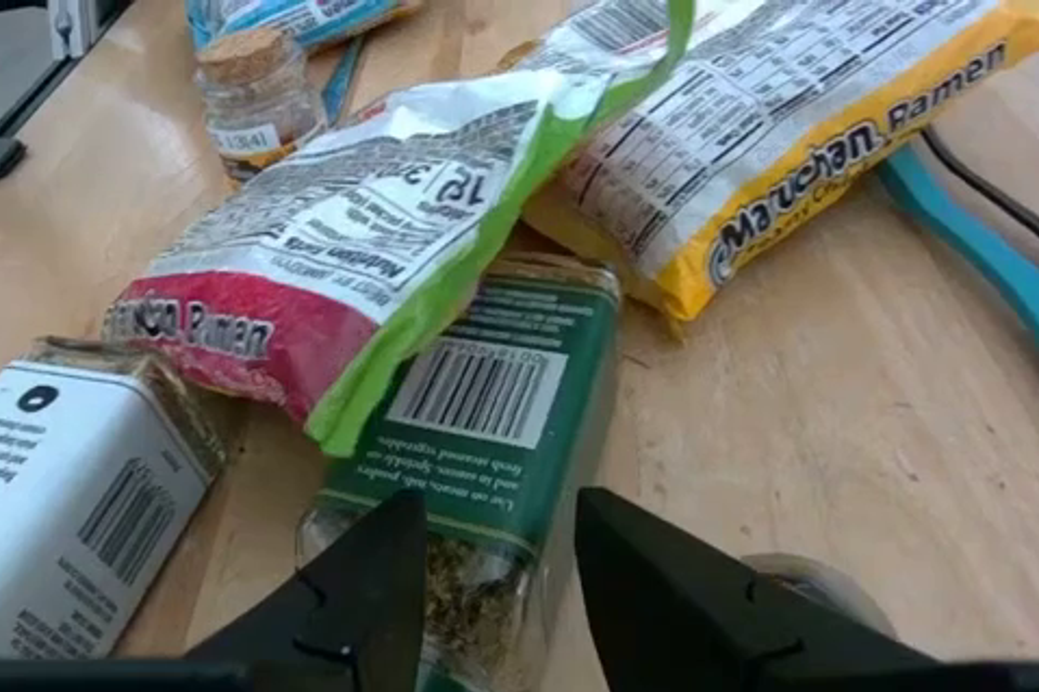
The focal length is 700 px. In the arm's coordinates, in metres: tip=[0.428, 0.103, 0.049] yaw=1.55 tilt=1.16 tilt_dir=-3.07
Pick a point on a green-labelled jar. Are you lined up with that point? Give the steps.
Green-labelled jar: at (480, 443)
Spot straight below the gripper: (503, 531)
Error right in the image ≈ -0.002 m
Error up in the image ≈ 0.018 m
Image right, in the arm's axes = (cos(yaw), sin(yaw)) = (cos(1.55), sin(1.55)) = (0.021, 1.000)
Image up, in the arm's axes = (-sin(yaw), cos(yaw)) = (-1.000, 0.021)
Move = error right × image right + error up × image up = -0.002 × (0.021, 1.000) + 0.018 × (-1.000, 0.021) = (-0.018, -0.002) m
Goal = tip + move = (0.428, 0.103) + (-0.018, -0.002) = (0.410, 0.101) m
Distance to move = √((-0.018)² + (-0.002)²) = 0.018 m
Lined up (within 0.02 m)? 0.018 < 0.02, so yes
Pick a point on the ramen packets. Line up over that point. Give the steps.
Ramen packets: at (341, 239)
Spot straight below the gripper: (503, 531)
Error right in the image ≈ -0.023 m
Error up in the image ≈ 0.048 m
Image right, in the arm's axes = (cos(yaw), sin(yaw)) = (cos(1.55), sin(1.55)) = (0.021, 1.000)
Image up, in the arm's axes = (-sin(yaw), cos(yaw)) = (-1.000, 0.021)
Move = error right × image right + error up × image up = -0.023 × (0.021, 1.000) + 0.048 × (-1.000, 0.021) = (-0.048, -0.022) m
Goal = tip + move = (0.428, 0.103) + (-0.048, -0.022) = (0.380, 0.081) m
Distance to move = √((-0.048)² + (-0.022)²) = 0.053 m
Already lined up (within 0.02 m)? 0.053 ≥ 0.02, so no
